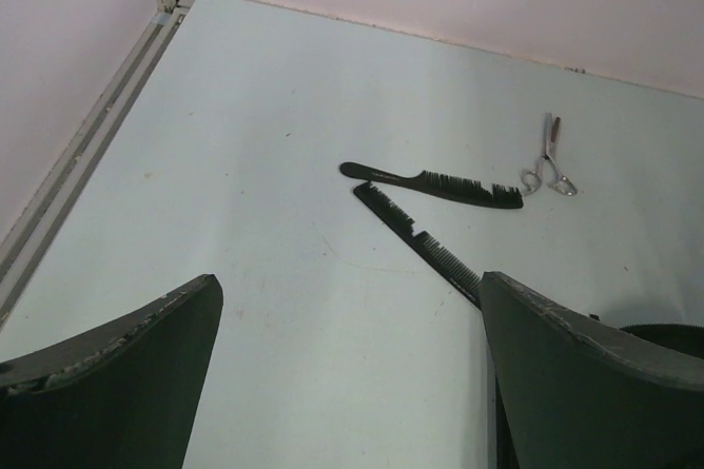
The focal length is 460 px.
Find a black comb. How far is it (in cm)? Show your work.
Pixel: (457, 189)
Edge pixels: (339, 167), (522, 201)
Size in pixels = sqrt((522 - 339)**2 + (201 - 167)**2) = 186 px
Actual size ~ 20.6 cm
Distance = focal length * actual size / size in pixels = 460 * 20.6 / 186 = 50.9 cm
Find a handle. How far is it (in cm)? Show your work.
Pixel: (358, 172)
Edge pixels: (339, 167), (406, 181)
Size in pixels = sqrt((406 - 339)**2 + (181 - 167)**2) = 68 px
Actual size ~ 7.4 cm
Distance = focal length * actual size / size in pixels = 460 * 7.4 / 68 = 50.1 cm
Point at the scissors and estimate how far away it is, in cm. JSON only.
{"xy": [532, 177], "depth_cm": 53.4}
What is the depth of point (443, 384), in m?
0.375
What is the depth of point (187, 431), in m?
0.120
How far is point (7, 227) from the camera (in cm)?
42.7
